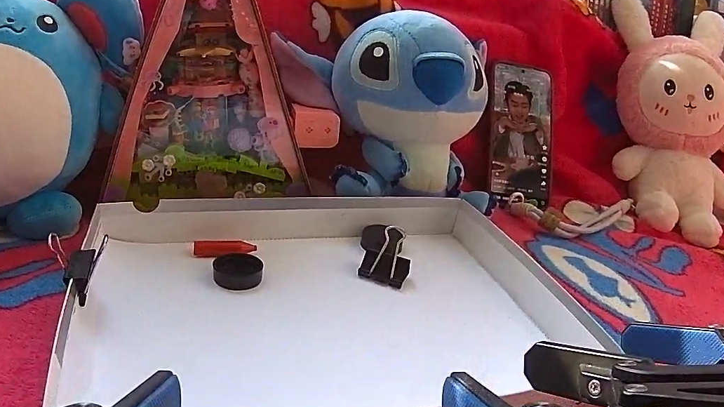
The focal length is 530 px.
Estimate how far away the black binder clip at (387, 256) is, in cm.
38.5
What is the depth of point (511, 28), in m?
0.524
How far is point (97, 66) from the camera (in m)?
0.378
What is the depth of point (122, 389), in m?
0.246
